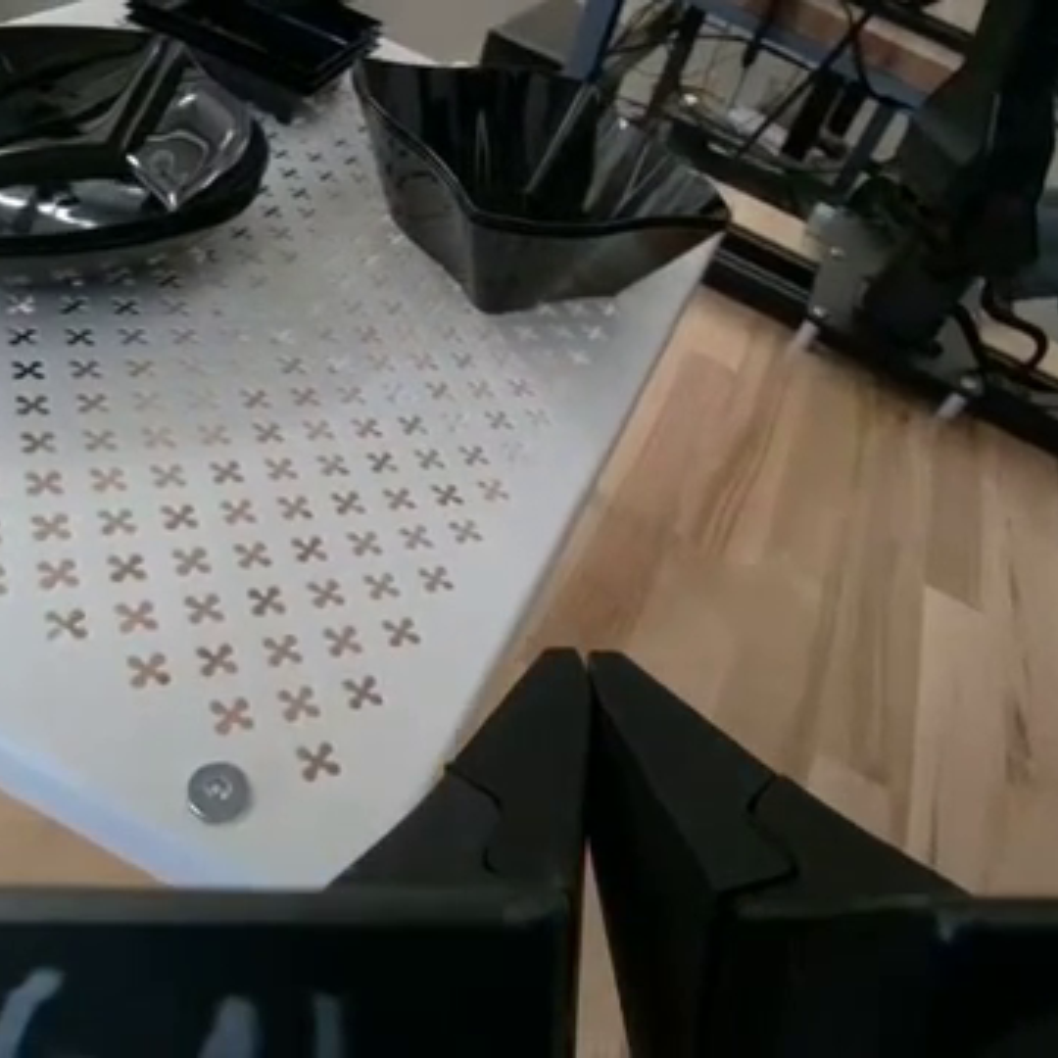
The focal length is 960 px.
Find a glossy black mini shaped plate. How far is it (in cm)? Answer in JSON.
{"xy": [539, 195], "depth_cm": 30.4}
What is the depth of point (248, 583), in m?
0.176
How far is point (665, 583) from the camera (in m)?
0.441
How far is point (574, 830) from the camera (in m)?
0.065
